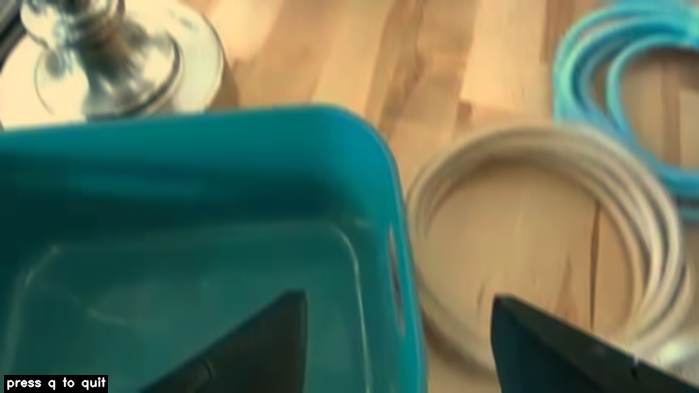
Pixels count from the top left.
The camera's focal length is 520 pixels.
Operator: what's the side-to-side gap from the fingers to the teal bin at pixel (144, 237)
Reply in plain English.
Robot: The TCP must translate sideways to align with the teal bin at pixel (144, 237), by 0.121 metres left.
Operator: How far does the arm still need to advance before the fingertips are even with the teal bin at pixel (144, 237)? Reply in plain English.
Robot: The remaining forward travel before the fingers are even with the teal bin at pixel (144, 237) is 0.156 metres.
